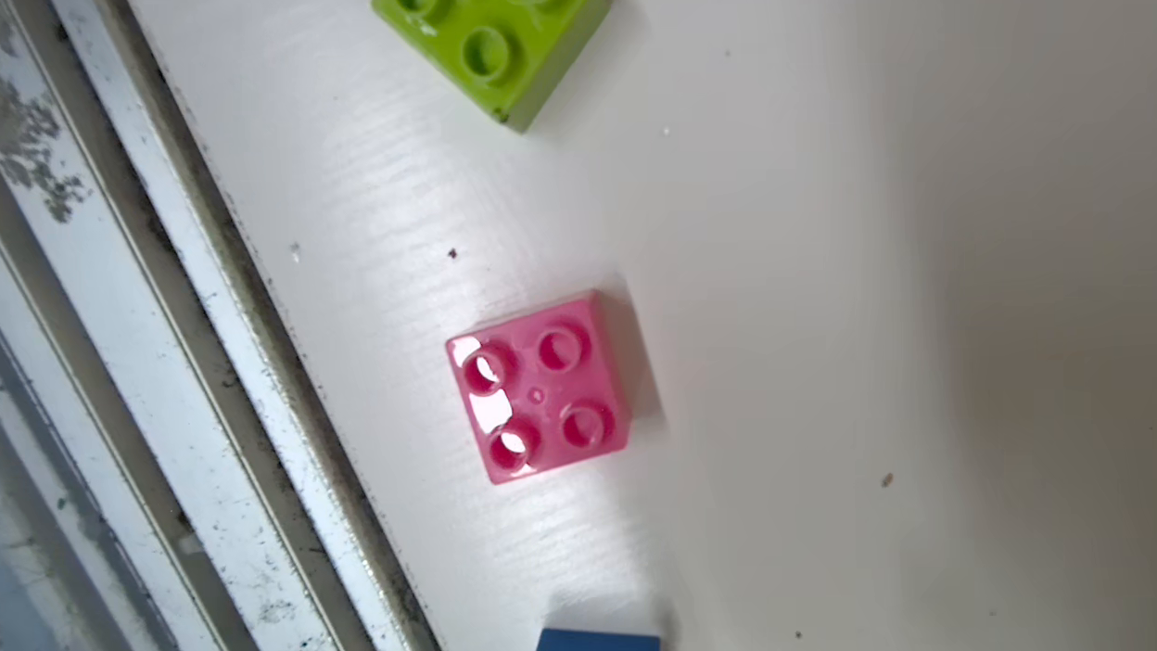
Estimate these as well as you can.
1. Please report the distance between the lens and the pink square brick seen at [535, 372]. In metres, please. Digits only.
0.135
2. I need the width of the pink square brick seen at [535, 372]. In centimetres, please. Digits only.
3.4
